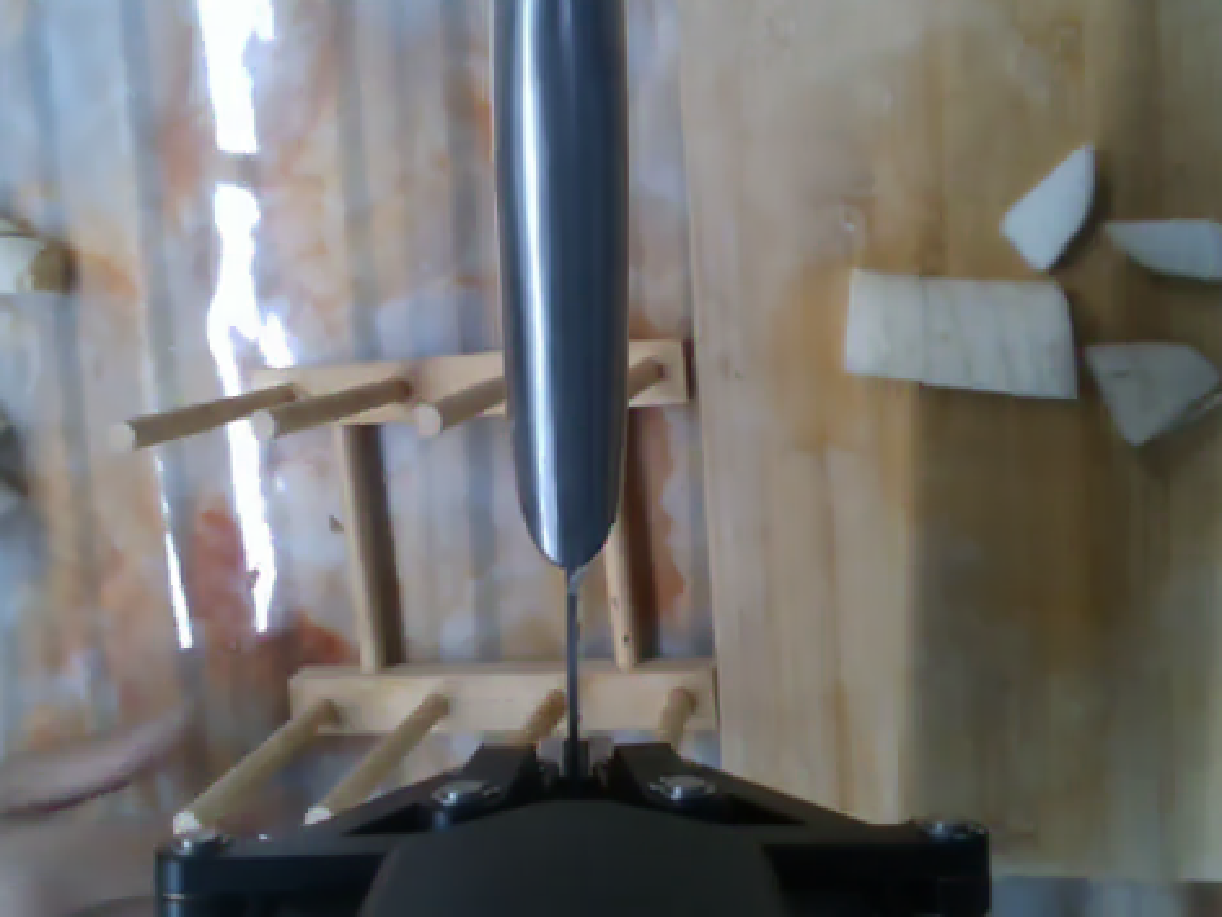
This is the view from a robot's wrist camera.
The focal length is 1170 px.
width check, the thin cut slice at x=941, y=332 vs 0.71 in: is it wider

yes

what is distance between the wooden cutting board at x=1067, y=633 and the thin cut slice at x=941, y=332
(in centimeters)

10.3

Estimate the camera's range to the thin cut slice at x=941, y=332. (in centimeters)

33.9

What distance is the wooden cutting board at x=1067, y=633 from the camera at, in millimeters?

360

